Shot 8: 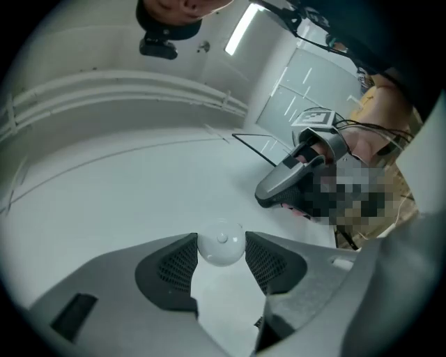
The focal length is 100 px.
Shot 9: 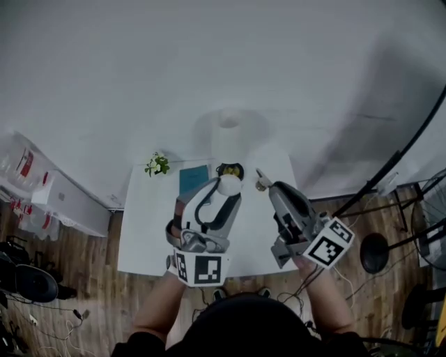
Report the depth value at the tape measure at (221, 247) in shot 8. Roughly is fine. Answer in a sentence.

I'd say 9 cm.

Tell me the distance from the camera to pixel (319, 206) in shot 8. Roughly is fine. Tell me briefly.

Around 12 cm.

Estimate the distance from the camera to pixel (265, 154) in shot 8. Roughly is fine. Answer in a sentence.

That's 84 cm.

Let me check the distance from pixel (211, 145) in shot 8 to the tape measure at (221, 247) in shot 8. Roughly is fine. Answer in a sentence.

The distance is about 133 cm.

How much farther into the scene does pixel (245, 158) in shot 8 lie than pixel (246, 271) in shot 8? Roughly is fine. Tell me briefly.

Something like 94 cm.

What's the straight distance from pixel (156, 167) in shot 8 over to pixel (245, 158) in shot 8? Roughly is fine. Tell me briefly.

Around 106 cm, point to point.

